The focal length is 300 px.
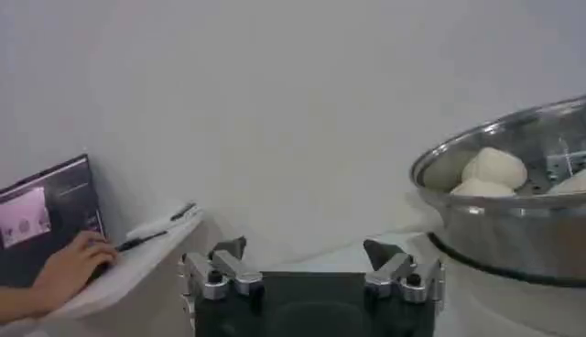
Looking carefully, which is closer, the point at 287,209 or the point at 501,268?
the point at 501,268

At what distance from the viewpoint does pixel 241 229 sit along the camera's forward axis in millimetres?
767

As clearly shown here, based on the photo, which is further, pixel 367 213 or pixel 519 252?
pixel 367 213

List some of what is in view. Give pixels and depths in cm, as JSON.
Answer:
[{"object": "buns", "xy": [494, 167], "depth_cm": 37.4}]

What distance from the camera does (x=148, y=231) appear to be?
0.693 meters

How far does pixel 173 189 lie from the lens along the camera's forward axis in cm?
77.4

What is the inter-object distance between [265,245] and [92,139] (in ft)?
1.738

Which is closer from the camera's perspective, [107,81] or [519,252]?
[519,252]

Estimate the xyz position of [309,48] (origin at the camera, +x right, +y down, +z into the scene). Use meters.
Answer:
(0.041, -0.260, 0.648)

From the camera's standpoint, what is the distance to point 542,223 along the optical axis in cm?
21.0

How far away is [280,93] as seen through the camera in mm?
680

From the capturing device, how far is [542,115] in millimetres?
395

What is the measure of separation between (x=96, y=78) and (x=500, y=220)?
869 millimetres

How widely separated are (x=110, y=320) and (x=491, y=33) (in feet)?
3.974

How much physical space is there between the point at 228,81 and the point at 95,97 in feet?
1.171

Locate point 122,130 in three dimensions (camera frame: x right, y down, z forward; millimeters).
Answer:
(-430, -98, 765)

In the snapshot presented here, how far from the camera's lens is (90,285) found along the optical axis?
1.683 feet

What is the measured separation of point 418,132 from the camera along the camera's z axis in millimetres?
649
